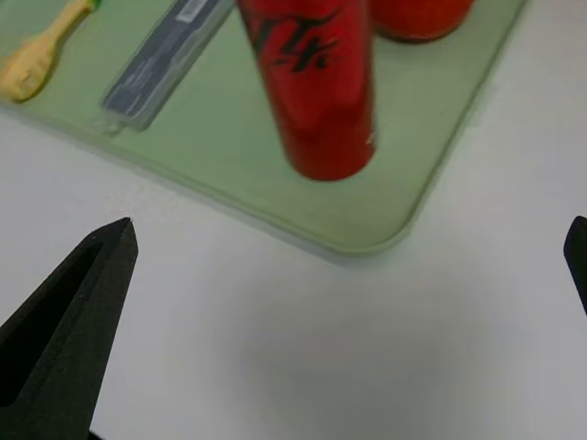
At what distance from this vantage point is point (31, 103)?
1.309 feet

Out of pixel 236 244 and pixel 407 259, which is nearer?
pixel 407 259

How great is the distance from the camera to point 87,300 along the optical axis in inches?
3.65

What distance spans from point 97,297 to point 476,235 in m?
0.237

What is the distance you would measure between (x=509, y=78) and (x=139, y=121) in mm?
226

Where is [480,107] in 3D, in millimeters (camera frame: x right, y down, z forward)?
(109, -65, 329)

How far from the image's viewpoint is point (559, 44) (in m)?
0.338

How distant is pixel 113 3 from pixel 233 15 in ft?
0.320

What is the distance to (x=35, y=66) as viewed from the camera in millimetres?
397

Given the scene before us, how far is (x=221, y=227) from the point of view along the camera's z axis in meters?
0.327

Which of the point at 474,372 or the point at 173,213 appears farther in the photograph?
the point at 173,213

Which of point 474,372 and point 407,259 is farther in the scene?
point 407,259

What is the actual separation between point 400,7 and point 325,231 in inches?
5.31

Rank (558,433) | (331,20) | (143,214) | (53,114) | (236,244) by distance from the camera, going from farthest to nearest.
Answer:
(53,114), (143,214), (236,244), (558,433), (331,20)

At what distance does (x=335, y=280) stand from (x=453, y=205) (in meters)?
0.077

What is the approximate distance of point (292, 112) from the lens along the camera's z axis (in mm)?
268

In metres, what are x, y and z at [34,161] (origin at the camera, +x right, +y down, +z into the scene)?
(-0.172, -0.038, 0.377)

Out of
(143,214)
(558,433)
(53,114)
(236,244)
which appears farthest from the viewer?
(53,114)

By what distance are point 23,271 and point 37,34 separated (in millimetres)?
192

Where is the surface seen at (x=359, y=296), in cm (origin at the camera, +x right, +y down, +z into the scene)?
(3.5, 4.0, 29.3)

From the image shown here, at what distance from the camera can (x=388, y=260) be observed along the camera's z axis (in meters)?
0.299

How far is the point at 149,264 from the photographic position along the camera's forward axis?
1.069 feet

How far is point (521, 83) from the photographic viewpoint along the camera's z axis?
0.331 meters
